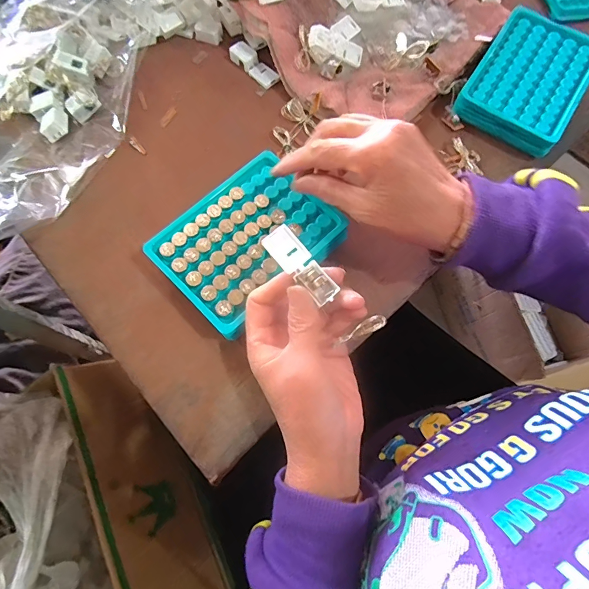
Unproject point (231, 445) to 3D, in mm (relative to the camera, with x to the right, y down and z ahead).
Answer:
(-44, 108, 275)

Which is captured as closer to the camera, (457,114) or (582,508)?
(582,508)

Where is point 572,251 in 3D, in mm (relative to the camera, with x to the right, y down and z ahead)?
(174, -27, 242)

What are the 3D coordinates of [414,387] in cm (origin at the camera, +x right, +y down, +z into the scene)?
(14.9, 11.5, 48.0)

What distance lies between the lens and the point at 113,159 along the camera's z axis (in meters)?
0.346

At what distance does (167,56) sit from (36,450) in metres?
0.423

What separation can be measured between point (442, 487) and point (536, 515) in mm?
49

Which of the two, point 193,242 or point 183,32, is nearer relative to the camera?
point 193,242

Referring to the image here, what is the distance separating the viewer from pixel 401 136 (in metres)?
0.242

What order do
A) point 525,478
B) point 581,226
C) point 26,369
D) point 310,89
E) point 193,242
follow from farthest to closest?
1. point 26,369
2. point 310,89
3. point 193,242
4. point 581,226
5. point 525,478

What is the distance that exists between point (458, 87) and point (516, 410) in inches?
11.82

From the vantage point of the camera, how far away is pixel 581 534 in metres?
0.176

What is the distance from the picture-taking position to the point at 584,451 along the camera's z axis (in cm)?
21.3

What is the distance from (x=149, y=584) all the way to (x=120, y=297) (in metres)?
0.369

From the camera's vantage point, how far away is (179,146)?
0.356m

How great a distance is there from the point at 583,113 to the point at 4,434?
2.271ft

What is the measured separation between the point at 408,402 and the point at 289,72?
0.386 m

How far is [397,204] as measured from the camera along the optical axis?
0.246 metres

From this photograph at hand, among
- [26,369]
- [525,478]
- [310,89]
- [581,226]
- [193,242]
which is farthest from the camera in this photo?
[26,369]

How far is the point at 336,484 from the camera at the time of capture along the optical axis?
0.793 ft

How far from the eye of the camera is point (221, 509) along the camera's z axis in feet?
1.517

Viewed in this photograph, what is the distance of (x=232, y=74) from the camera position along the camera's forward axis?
0.386 m

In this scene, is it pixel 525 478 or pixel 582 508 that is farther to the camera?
pixel 525 478
